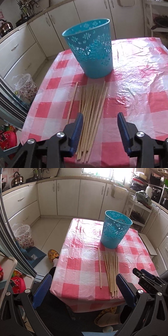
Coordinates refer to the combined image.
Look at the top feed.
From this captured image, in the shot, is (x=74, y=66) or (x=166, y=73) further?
(x=74, y=66)

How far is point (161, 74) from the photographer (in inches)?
9.24

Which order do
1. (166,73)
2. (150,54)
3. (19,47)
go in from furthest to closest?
(19,47) → (150,54) → (166,73)

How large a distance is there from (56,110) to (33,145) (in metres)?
0.22

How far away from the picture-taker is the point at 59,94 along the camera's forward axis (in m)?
0.32

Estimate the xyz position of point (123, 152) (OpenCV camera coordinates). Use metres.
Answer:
(0.069, 0.128, 0.148)

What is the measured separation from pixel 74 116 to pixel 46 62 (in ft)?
4.91

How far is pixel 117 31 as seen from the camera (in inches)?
41.79

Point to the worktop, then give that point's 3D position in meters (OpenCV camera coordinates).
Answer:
(158, 95), at (0.180, 0.026, 0.199)

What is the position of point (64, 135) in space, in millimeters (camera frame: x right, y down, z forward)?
(-18, 43, 77)

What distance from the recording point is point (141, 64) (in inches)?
11.44

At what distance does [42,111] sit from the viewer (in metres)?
0.29

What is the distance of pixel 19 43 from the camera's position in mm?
1072

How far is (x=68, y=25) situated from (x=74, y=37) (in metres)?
1.13

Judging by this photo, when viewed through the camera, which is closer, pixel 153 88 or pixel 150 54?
pixel 153 88

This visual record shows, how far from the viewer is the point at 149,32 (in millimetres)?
809

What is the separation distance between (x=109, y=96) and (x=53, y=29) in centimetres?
132.2

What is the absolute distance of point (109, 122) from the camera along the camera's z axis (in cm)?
20.4
